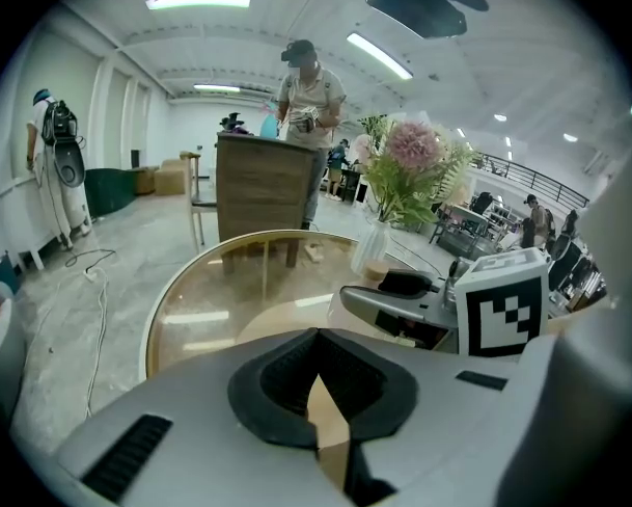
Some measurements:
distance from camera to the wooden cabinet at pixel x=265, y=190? ~71.9 cm
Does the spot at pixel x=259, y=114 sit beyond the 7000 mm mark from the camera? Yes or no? no
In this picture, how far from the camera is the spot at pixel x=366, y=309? ~14.6 cm
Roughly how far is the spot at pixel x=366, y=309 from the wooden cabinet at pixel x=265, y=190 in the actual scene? ~74.4 cm
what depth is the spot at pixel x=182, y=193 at ~224.5 cm
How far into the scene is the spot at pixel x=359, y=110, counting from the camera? ~342.4 cm
